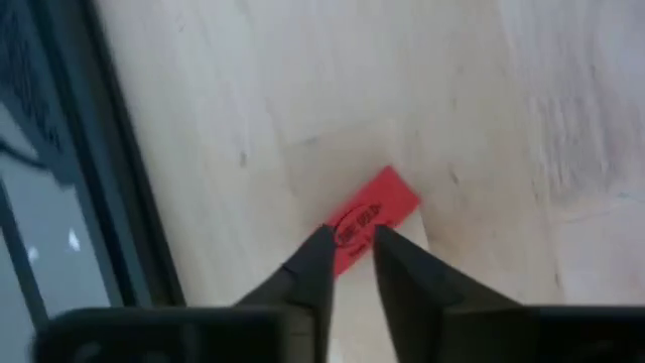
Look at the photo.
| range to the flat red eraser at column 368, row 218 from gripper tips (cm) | 2 |
